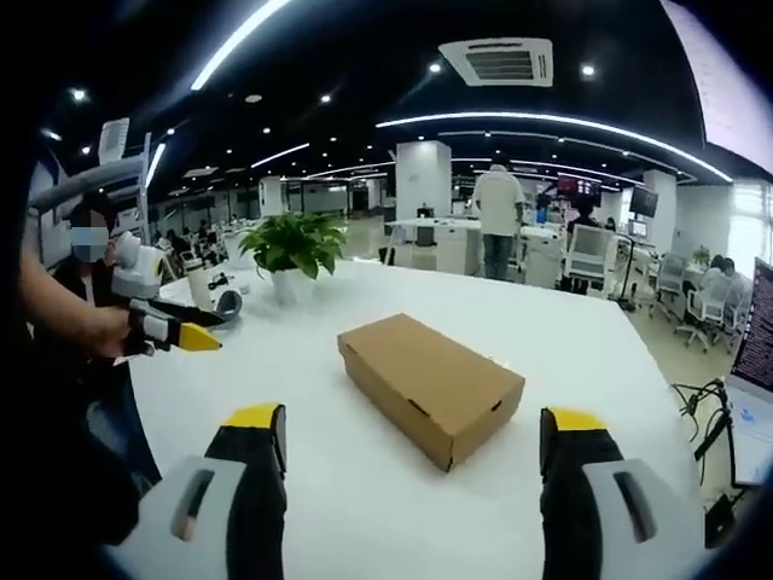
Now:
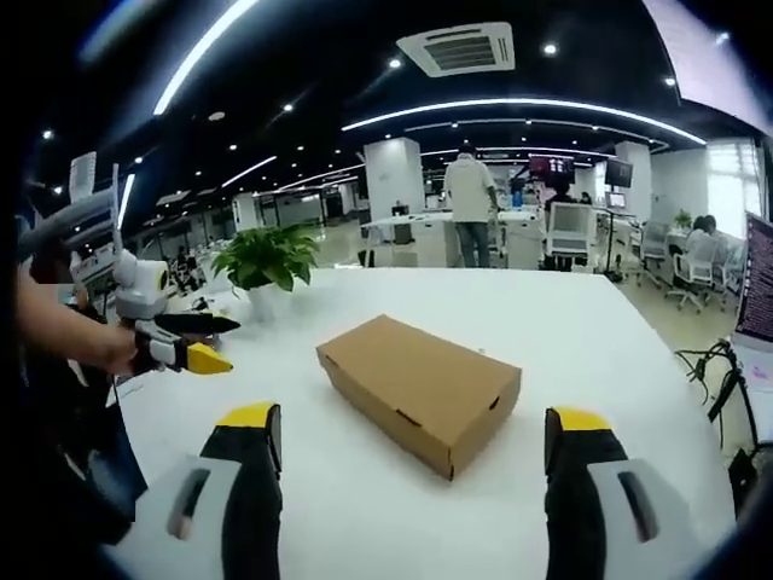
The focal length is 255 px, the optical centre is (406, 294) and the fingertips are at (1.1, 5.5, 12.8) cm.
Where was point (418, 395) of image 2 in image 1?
[430, 389]
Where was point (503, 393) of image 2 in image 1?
[505, 398]
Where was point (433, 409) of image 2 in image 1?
[441, 402]
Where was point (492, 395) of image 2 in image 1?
[495, 398]
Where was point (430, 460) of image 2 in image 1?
[431, 452]
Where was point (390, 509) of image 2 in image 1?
[389, 494]
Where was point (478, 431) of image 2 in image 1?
[479, 430]
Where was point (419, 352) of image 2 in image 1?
[434, 351]
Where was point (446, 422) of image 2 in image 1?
[452, 415]
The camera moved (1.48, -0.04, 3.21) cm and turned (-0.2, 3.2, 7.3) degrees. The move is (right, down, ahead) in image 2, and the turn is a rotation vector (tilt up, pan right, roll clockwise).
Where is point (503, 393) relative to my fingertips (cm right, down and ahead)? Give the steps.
In image 1: (505, 398)
Lens distortion: too large to triangulate
Depth ≈ 27.5 cm
Right of the camera ≈ 11.7 cm
Down from the camera ≈ 11.9 cm
From the fingertips = (right, down, depth) - fingertips = (11.7, 11.9, 27.5) - (1.1, 5.5, 12.8) = (10.6, 6.4, 14.7) cm
Between the fingers? no
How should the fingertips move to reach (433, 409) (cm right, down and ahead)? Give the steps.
In image 1: (441, 402)
Lens distortion: too large to triangulate
Depth ≈ 26.3 cm
Right of the camera ≈ 3.0 cm
Down from the camera ≈ 12.8 cm
From the fingertips = (right, down, depth) - fingertips = (3.0, 12.8, 26.3) - (1.1, 5.5, 12.8) = (1.9, 7.3, 13.5) cm
Between the fingers? no
